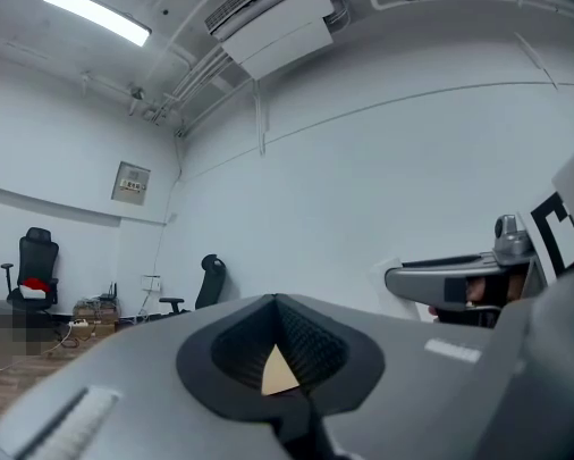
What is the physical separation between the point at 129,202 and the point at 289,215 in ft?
7.795

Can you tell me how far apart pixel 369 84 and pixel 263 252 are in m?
1.662

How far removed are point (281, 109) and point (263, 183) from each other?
838 millimetres

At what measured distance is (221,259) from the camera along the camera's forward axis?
1.626 m

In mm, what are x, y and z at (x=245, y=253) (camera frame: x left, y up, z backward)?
(362, -213, -1474)

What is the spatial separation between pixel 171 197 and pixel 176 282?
137.3 centimetres

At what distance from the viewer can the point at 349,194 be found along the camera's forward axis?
1077 mm

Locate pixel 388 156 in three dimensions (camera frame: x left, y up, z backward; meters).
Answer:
(-0.669, 0.466, -0.967)

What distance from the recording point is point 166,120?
214.3cm

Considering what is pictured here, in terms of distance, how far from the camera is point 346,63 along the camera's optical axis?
118.0cm

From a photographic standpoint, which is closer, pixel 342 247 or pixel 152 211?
pixel 342 247

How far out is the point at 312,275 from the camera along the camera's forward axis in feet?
3.749

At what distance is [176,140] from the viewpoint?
97.03 inches

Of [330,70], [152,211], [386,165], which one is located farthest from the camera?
[152,211]

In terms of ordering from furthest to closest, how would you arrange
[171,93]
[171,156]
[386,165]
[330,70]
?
1. [171,156]
2. [171,93]
3. [330,70]
4. [386,165]

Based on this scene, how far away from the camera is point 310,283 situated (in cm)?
114.4

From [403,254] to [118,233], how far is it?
10.239ft

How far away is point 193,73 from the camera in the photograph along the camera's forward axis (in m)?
1.442

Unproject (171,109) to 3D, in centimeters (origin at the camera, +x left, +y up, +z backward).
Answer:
(180.3, 186.3, -195.9)

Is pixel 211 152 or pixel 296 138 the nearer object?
pixel 296 138

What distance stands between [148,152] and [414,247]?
134.46 inches

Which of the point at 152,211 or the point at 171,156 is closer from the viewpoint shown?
the point at 152,211

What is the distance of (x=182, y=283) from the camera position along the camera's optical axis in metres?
1.978
